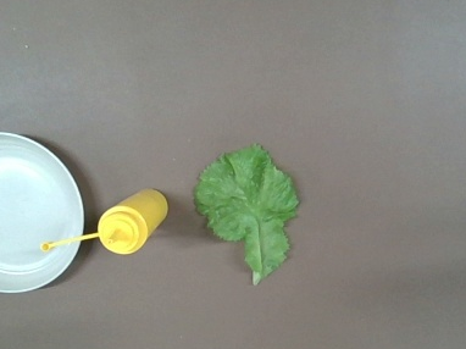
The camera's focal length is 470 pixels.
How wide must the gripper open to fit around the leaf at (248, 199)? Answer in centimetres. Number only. 11.0
